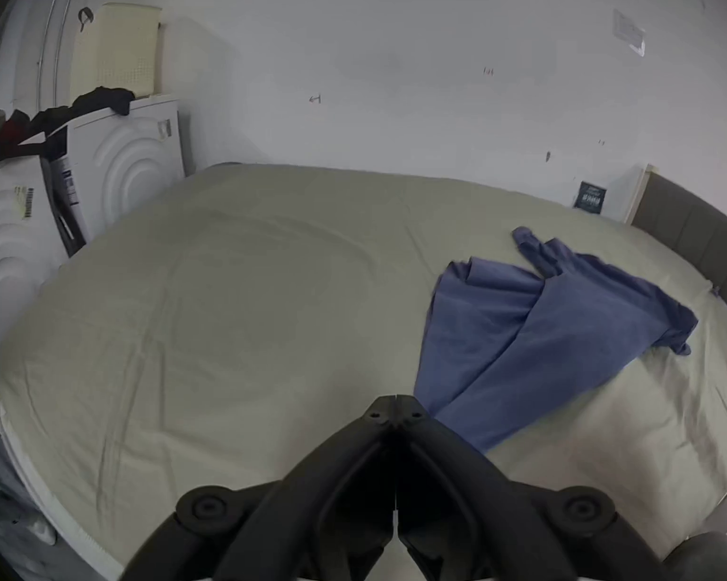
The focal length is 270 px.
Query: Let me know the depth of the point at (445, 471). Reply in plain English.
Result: It's 6.1cm away.
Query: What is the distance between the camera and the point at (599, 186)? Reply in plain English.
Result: About 87.2cm.
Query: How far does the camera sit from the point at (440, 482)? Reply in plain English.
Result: About 6.0cm from the camera.
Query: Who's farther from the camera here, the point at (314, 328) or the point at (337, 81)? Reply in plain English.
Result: My answer is the point at (337, 81).
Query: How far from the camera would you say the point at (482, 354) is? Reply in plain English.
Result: The camera is 28.6cm from the point at (482, 354).
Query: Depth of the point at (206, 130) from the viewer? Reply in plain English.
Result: Maybe 95.4cm.
